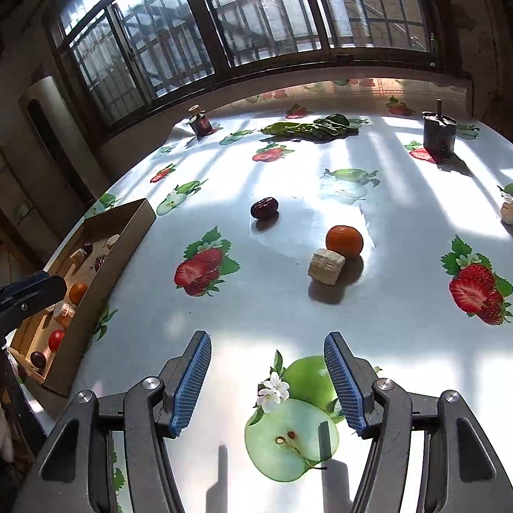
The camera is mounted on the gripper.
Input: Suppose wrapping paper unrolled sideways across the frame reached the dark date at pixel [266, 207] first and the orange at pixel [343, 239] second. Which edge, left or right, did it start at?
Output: Left.
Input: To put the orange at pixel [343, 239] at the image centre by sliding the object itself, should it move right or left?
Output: Left.
